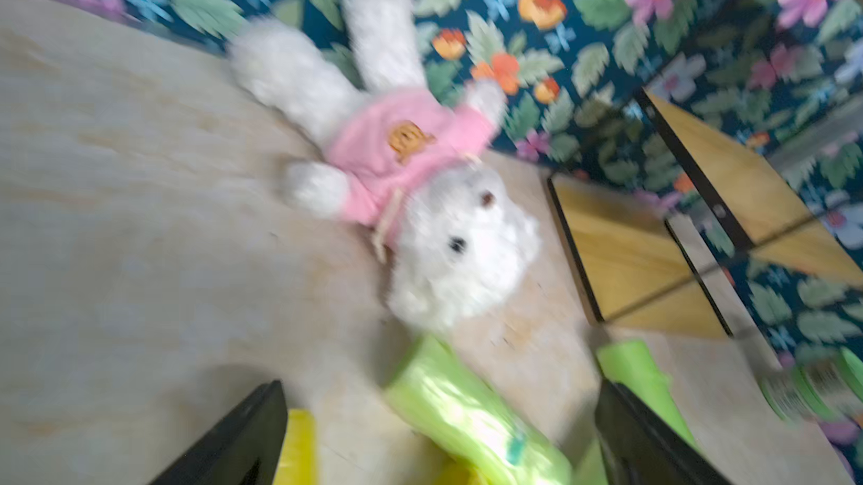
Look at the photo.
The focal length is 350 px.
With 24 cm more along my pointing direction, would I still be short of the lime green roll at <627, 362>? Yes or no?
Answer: No.
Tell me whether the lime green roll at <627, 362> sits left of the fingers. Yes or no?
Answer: No.
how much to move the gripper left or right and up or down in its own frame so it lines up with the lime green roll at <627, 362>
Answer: Right 17.2 cm, then down 19.2 cm.
